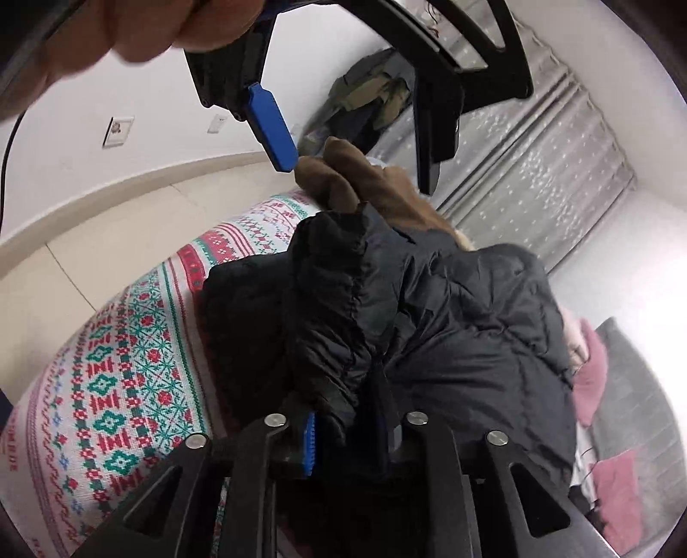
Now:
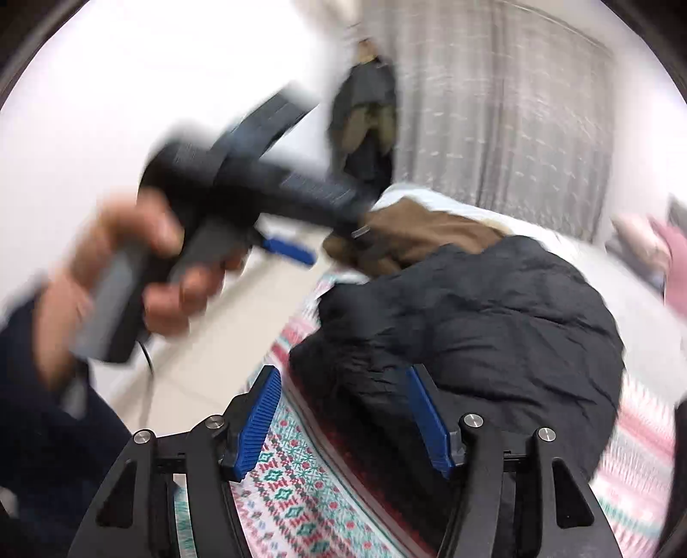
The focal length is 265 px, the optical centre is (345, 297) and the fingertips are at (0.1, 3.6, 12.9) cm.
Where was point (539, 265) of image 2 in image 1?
[543, 294]
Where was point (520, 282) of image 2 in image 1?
[530, 307]
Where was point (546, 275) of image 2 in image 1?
[546, 308]
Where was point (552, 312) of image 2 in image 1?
[550, 354]
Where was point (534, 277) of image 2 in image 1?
[539, 306]
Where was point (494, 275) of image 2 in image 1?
[505, 288]
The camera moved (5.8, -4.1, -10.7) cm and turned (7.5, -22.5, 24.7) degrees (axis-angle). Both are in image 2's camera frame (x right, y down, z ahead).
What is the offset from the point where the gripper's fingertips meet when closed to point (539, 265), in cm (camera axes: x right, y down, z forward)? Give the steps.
Match in image 1: (543, 294)
Lens distortion: too large to triangulate
Estimated depth ≈ 24.5 cm
Right of the camera ≈ 22.5 cm
Down from the camera ≈ -3.7 cm
From the fingertips = (right, down, depth) - fingertips = (22.5, -3.7, 24.5) - (0.1, 3.6, 12.9) = (22.4, -7.3, 11.6) cm
Would the fingertips close on that exact spot? no
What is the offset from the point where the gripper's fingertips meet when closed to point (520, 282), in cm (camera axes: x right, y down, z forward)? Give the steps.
Match in image 1: (530, 307)
Lens distortion: too large to triangulate
Estimated depth ≈ 22.8 cm
Right of the camera ≈ 18.0 cm
Down from the camera ≈ -1.6 cm
From the fingertips = (right, down, depth) - fingertips = (18.0, -1.6, 22.8) - (0.1, 3.6, 12.9) = (17.9, -5.2, 9.9) cm
Would the fingertips close on that exact spot? no
